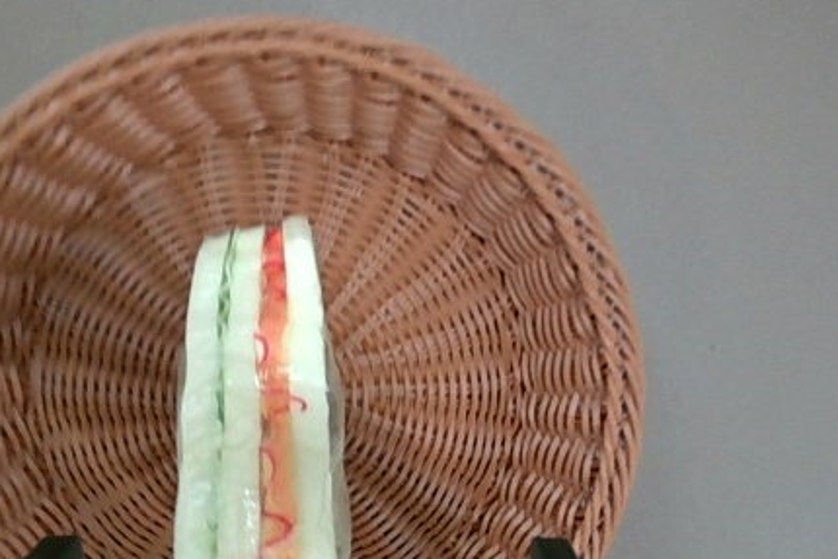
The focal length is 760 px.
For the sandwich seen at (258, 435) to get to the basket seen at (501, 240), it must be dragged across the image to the right.
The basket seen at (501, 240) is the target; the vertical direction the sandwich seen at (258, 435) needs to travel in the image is up.
